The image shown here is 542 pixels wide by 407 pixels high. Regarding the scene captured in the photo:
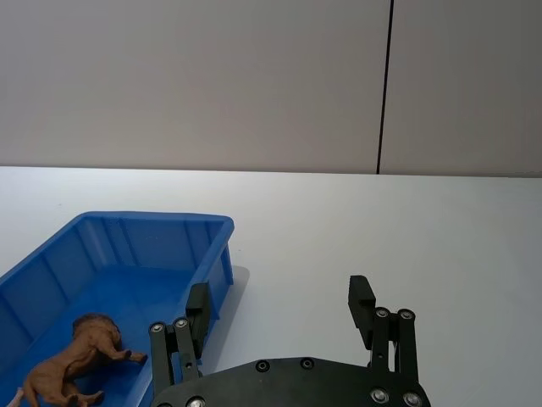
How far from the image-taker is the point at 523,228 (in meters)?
0.388

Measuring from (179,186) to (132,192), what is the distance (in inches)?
3.02

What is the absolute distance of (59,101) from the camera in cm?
58.6

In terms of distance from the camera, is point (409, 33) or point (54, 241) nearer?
point (54, 241)

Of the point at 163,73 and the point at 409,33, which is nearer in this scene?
the point at 409,33

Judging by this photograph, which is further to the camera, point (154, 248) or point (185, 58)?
point (185, 58)

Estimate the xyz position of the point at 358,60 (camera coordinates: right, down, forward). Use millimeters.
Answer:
(125, -201, 467)

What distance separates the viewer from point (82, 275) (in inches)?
13.90

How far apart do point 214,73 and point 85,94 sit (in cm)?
24.1

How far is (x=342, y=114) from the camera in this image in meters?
0.510

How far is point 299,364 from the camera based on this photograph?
0.375ft

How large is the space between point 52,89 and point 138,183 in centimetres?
22.4

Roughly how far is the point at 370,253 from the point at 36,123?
637 millimetres

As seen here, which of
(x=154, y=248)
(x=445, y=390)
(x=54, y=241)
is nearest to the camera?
(x=445, y=390)

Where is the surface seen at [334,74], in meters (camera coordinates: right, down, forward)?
(0.093, -0.188, 0.483)

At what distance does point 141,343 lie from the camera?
29.3 centimetres

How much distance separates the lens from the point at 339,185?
20.27 inches

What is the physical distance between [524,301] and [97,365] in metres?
0.372

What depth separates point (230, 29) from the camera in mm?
478

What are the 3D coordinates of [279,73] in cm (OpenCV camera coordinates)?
(1.5, -19.5, 49.7)

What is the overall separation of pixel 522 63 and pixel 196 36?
44.2cm

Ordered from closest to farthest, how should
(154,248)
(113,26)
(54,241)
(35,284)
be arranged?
(35,284) → (54,241) → (154,248) → (113,26)

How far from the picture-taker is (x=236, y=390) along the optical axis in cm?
10.6
